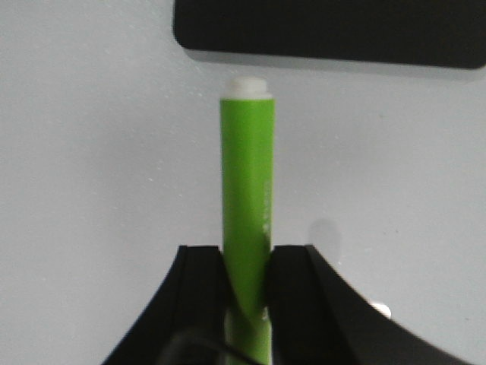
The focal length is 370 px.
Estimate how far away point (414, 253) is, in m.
0.189
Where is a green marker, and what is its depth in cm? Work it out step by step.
Location: (247, 103)
Endpoints: (223, 220), (270, 220)
Apparent span = 270 − 223 = 47 px
Actual span ≈ 1.3 cm
Distance = focal length × actual span ÷ apparent span = 370 × 1.3 ÷ 47 = 10.2 cm
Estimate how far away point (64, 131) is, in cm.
20.8
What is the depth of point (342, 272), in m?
0.193
